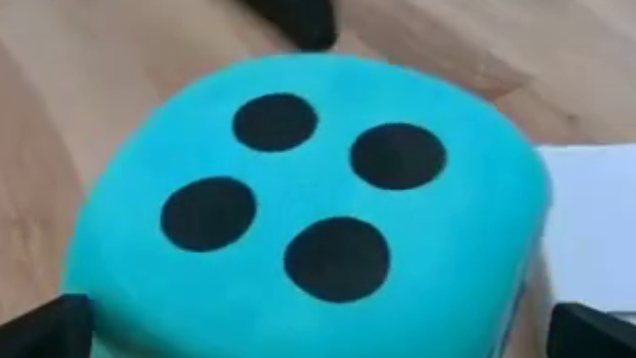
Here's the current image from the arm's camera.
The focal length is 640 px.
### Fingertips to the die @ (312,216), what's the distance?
19 mm

